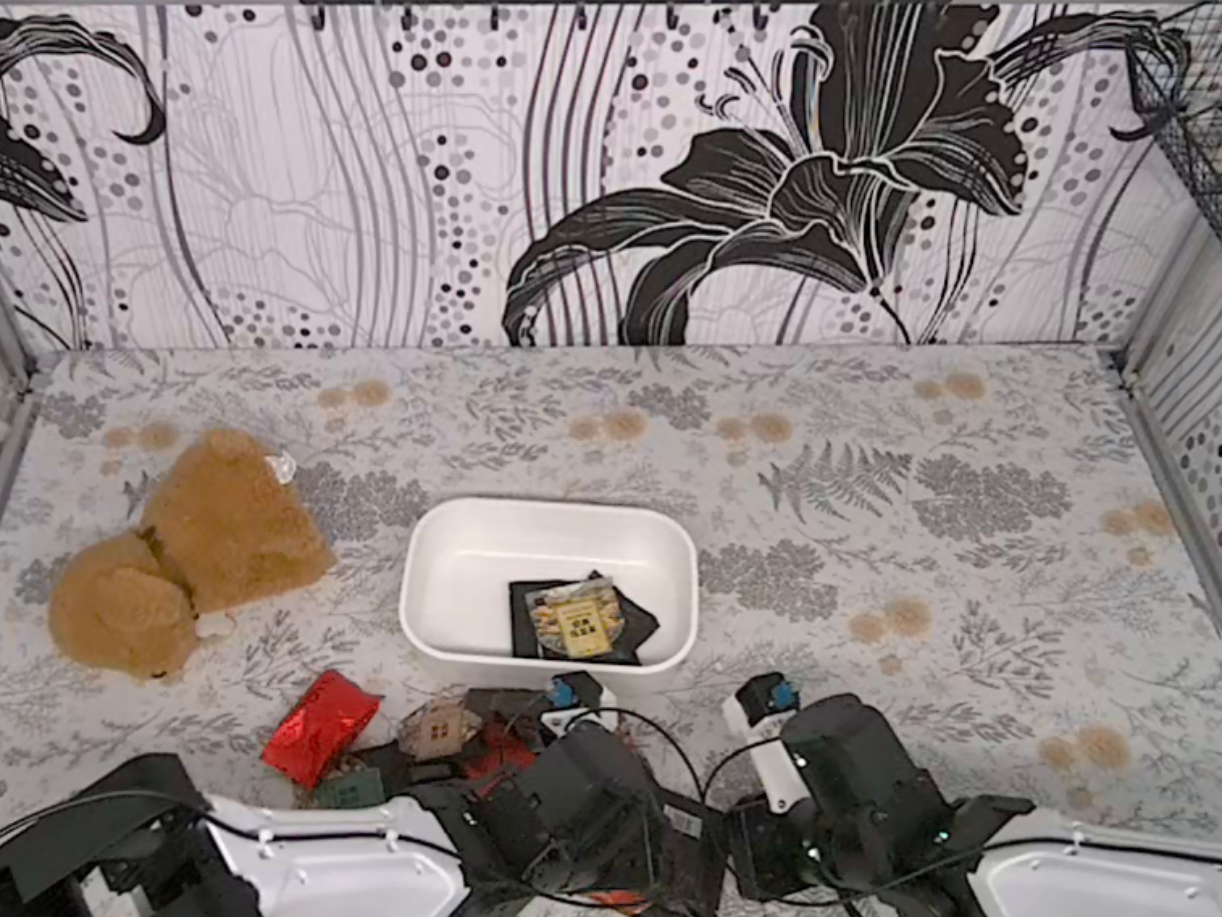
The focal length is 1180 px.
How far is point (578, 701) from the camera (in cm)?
82.3
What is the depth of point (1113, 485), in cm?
113.7
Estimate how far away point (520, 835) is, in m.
0.698
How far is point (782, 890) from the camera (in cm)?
80.6
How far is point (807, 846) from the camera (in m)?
0.779
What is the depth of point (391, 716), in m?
0.976
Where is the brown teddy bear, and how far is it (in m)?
(230, 525), 0.971 m
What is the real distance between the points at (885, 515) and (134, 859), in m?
0.799
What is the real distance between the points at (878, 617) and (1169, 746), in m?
0.245
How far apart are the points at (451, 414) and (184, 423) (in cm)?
26.9
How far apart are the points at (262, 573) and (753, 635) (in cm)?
42.7
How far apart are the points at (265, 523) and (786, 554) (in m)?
0.468
